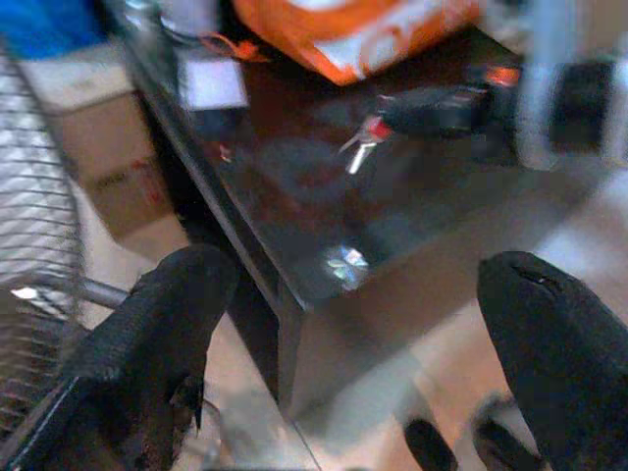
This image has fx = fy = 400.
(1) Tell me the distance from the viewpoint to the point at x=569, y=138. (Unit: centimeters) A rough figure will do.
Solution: approximately 21 centimeters
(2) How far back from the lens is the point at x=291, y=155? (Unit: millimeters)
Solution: approximately 379 millimeters
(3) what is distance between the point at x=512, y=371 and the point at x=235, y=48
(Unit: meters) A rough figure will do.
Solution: approximately 0.47 meters
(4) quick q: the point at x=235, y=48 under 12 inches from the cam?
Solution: nope
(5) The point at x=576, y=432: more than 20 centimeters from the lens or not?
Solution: nope
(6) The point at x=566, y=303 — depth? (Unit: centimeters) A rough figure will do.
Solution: approximately 7 centimeters
